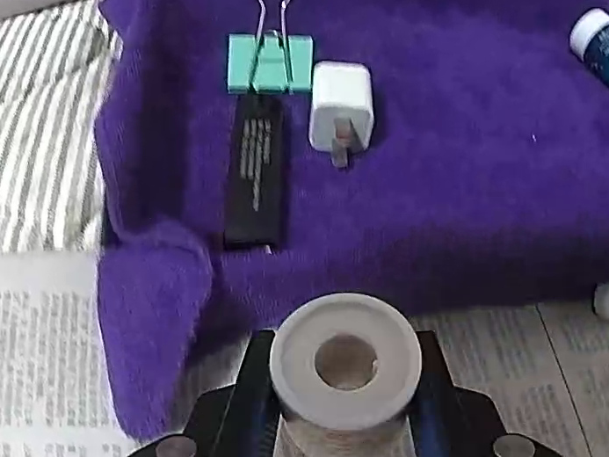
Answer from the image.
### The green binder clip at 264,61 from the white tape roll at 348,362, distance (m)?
0.183 m

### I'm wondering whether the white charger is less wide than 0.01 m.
nope

